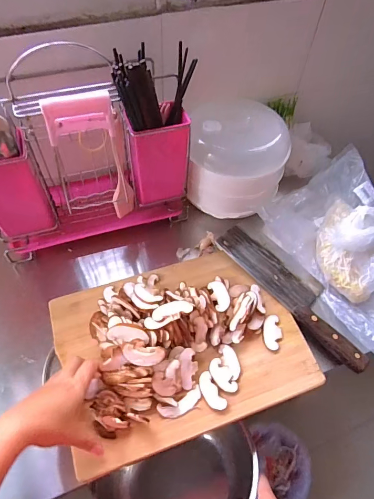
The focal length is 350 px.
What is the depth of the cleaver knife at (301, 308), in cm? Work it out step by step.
Opposite edges: (230, 228), (367, 364)
True span parallel to the image plane ≈ 32.6 cm
Span in the image = sqrt((367 - 230)^2 + (364 - 228)^2) = 193 px
Depth = focal length * true span / span in the image = 350 * 32.6 / 193 = 59.1 cm
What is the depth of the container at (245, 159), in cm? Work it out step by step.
Opposite edges: (238, 99), (238, 218)
True span parallel to the image plane ≈ 21.9 cm
Span in the image = 218 - 99 = 119 px
Depth = focal length * true span / span in the image = 350 * 21.9 / 119 = 64.4 cm
